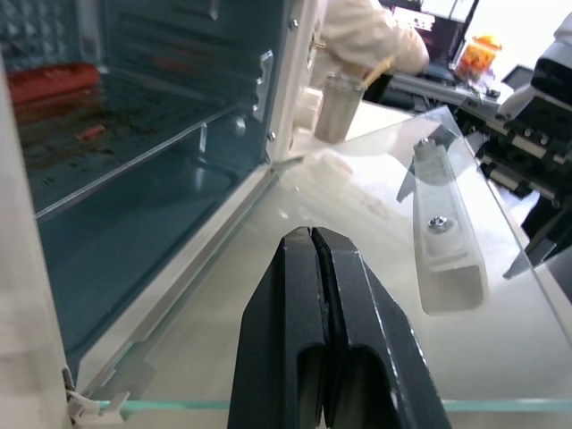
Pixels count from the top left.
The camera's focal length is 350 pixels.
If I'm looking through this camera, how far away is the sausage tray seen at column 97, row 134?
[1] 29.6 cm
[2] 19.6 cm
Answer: [1] 29.6 cm
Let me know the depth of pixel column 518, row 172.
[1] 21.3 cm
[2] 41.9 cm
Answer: [1] 21.3 cm
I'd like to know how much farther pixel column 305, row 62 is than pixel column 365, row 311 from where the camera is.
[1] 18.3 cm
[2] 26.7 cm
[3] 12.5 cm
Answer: [2] 26.7 cm
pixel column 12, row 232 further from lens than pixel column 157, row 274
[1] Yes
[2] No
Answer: [2] No
